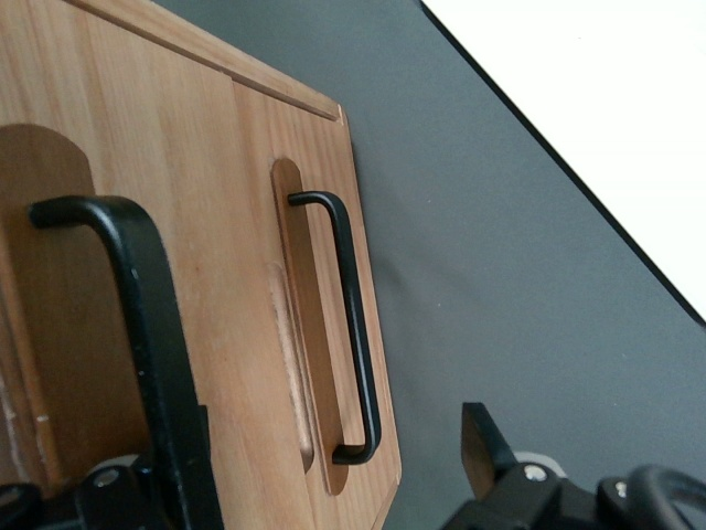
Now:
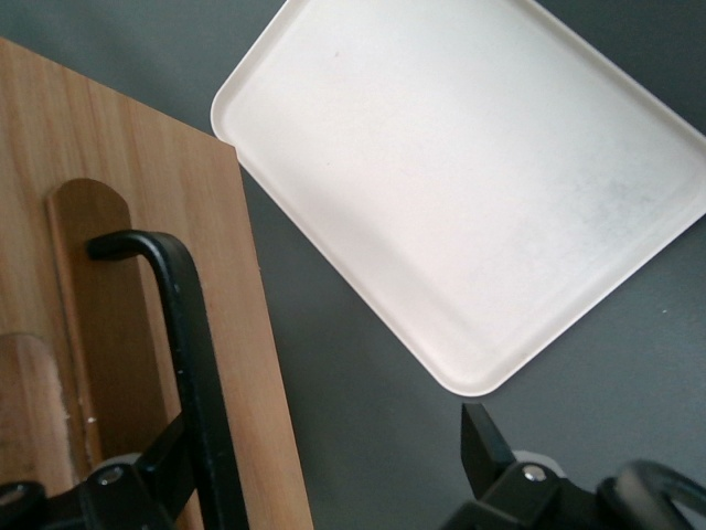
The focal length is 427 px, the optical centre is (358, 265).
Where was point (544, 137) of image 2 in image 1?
out of view
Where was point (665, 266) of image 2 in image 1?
out of view
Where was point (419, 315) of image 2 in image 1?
[685, 243]
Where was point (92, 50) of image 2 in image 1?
out of view
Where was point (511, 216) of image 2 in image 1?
out of view
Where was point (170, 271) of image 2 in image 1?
moved
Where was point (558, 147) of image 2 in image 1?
out of view
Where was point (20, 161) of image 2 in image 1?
out of view
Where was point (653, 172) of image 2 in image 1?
out of view
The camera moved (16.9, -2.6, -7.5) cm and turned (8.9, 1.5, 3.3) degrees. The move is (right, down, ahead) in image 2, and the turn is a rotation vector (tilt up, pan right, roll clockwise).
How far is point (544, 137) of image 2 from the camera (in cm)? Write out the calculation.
Match in image 1: out of view, so can't triangulate
Estimated depth ≈ 34.1 cm
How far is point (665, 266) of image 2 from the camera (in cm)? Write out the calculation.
Match in image 1: out of view, so can't triangulate
Estimated depth ≈ 31.9 cm
